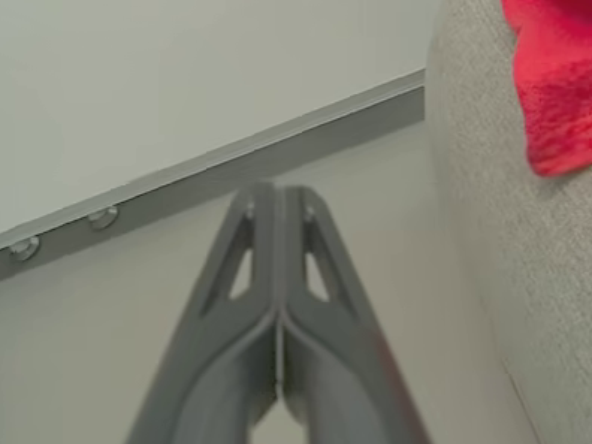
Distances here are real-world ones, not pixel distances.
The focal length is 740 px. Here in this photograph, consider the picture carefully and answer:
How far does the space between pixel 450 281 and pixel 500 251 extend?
12.78 inches

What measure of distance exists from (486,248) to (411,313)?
11.89 inches

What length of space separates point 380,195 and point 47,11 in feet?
1.20

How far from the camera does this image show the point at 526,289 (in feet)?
1.00

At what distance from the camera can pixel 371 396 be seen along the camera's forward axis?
0.239ft

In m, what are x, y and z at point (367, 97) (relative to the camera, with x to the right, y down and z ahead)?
(0.073, -0.127, 0.751)

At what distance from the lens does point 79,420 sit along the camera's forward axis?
0.69 m

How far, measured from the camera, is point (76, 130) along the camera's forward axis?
72.6 centimetres

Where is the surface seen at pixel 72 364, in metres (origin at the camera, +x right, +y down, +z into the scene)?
(-0.224, 0.142, 0.741)

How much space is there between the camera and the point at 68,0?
0.63m

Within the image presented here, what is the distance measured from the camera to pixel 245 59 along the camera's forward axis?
702 millimetres

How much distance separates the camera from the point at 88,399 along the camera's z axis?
2.314 ft

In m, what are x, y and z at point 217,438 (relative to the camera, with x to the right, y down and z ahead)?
(-0.007, 0.020, 0.070)

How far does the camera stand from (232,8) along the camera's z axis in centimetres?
66.3

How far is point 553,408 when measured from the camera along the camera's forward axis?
0.30 metres

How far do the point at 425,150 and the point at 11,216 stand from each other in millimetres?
450

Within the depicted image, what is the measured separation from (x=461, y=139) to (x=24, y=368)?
57.1 centimetres
